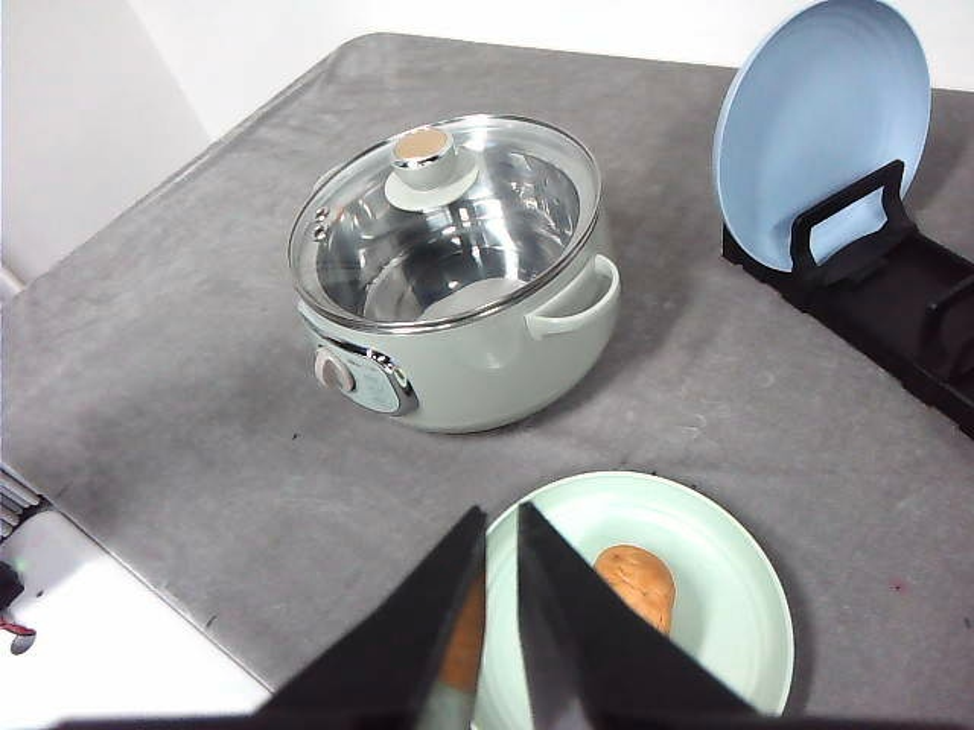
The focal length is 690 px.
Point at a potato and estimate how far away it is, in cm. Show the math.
Position in the image: (636, 586)
Opposite edges: (609, 547), (672, 611)
Size in the image = √((672 − 609)² + (611 − 547)²) = 90 px
Physical size ≈ 5.1 cm
Depth = focal length × physical size ÷ size in the image = 690 × 5.1 ÷ 90 = 39.1 cm
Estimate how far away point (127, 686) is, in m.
0.48
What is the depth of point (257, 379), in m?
0.64
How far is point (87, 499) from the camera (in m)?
0.59
